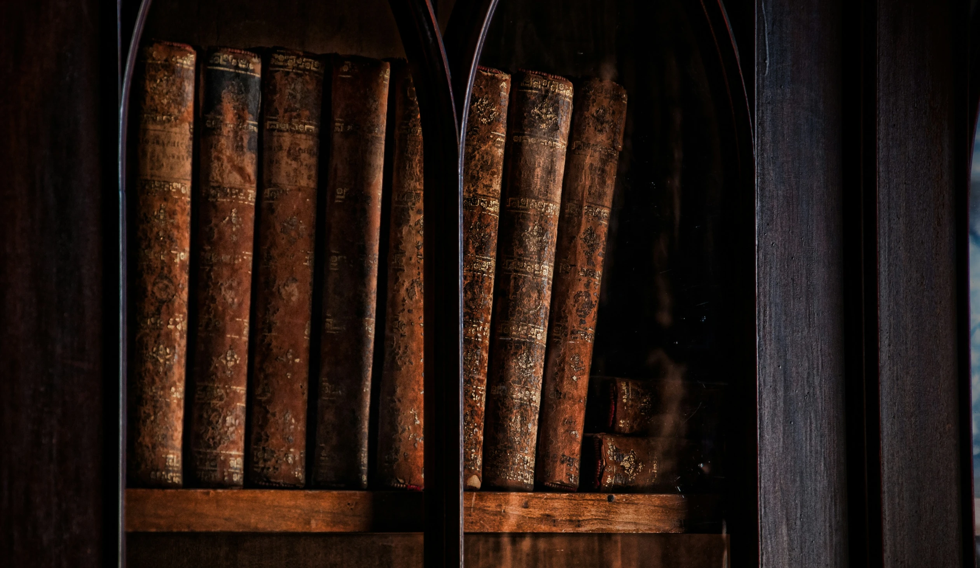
What is the distance between the camera and the wooden shelf located at x=410, y=513? (in millimetres) Roughly is fine. Reply in plain English. It's roughly 830mm from the lens.
Give me a length estimate for the antique leather-bound book located at x=159, y=261. (in millimetres) Roughly is fine. Reply in plain English. 271mm, roughly.
I'm wondering whether the antique leather-bound book located at x=159, y=261 is less wide than 16mm. Return a boolean. False
How far off is the antique leather-bound book located at x=159, y=261 from whoever took this picture? (in millimetres) Roughly is fine. Reply in plain English. Roughly 787mm.
